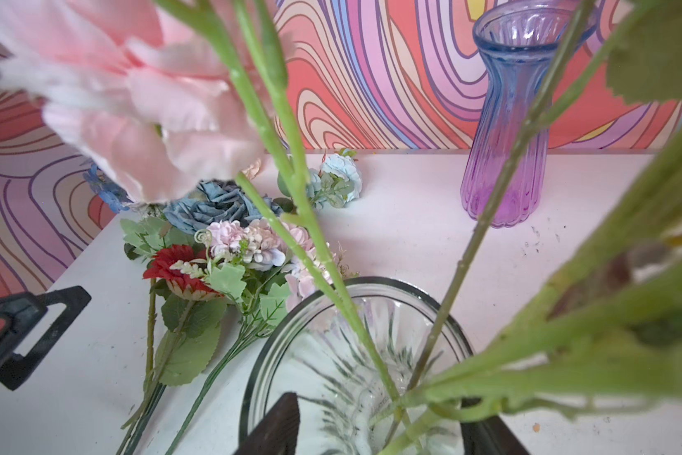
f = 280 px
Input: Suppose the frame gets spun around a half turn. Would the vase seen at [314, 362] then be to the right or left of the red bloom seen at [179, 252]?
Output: Left
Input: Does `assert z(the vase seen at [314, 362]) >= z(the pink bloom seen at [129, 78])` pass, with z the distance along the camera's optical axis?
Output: Yes
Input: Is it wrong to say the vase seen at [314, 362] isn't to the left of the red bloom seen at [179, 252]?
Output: No
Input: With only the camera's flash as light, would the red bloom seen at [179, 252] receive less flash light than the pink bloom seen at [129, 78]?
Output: Yes
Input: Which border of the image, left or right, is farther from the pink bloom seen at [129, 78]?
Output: Right
